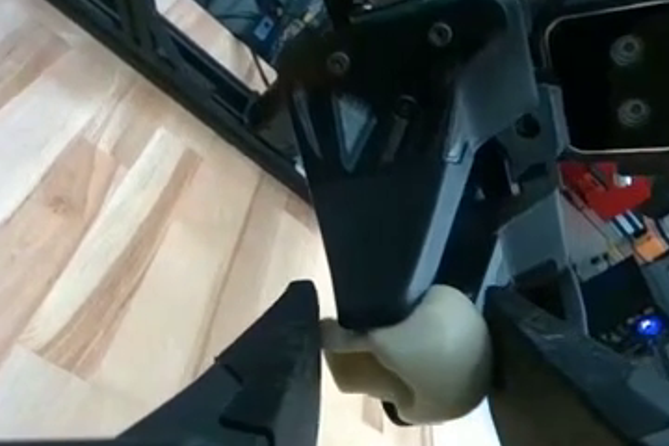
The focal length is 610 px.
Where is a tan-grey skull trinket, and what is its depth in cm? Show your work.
Position in the image: (413, 352)
Endpoints: (338, 386), (489, 338)
Apparent size = √((489 − 338)² + (386 − 338)²) = 158 px
Physical size ≈ 2.7 cm
Depth = focal length × physical size ÷ apparent size = 610 × 2.7 ÷ 158 = 10.4 cm
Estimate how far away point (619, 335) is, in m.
3.659
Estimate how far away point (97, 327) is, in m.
0.346
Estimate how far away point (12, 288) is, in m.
0.322
